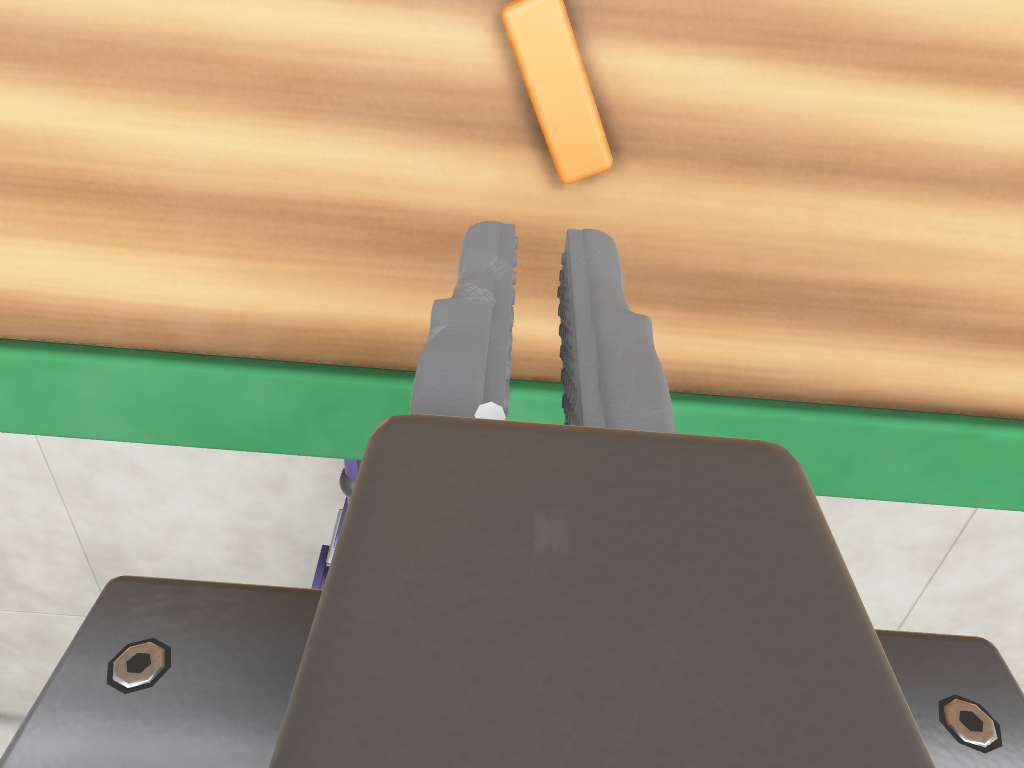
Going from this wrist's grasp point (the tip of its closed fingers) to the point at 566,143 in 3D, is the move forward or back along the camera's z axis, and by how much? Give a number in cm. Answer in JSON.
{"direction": "forward", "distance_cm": 8.4}

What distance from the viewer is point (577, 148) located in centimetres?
25.1

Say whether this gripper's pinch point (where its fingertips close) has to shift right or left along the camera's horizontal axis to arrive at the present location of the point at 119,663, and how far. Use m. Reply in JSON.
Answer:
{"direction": "left", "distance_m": 0.037}

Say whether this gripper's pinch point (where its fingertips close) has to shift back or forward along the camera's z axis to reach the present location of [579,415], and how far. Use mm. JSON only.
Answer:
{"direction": "back", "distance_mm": 58}

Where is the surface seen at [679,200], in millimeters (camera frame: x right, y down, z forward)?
(63, -69, 271)

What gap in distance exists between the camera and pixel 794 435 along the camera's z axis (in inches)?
12.62

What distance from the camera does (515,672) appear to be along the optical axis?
3.5 cm

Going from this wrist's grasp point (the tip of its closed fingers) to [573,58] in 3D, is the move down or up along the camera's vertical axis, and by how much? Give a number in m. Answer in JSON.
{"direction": "up", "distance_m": 0.077}

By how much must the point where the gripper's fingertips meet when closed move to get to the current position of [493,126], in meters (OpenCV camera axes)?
(-0.013, -0.063, 0.091)

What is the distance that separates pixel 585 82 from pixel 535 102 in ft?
0.058

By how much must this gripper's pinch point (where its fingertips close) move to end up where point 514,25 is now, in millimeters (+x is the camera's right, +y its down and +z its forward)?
(-5, -85, 62)

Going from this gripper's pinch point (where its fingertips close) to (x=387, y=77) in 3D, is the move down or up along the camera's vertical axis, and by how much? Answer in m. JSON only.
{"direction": "up", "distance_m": 0.077}

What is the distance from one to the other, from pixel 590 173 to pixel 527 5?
58 millimetres

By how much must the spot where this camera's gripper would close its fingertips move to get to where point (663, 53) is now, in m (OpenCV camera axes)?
(0.045, -0.082, 0.075)

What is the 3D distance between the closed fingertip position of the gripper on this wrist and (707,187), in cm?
12.9

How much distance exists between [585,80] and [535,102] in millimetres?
18

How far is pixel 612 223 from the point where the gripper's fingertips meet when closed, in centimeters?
12.0

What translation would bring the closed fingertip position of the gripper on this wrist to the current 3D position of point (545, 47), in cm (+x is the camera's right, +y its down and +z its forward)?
(0.5, -8.0, 6.6)

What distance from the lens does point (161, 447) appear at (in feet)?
4.449

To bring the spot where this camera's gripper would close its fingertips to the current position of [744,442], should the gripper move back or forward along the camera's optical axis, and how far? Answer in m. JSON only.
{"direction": "back", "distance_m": 0.115}
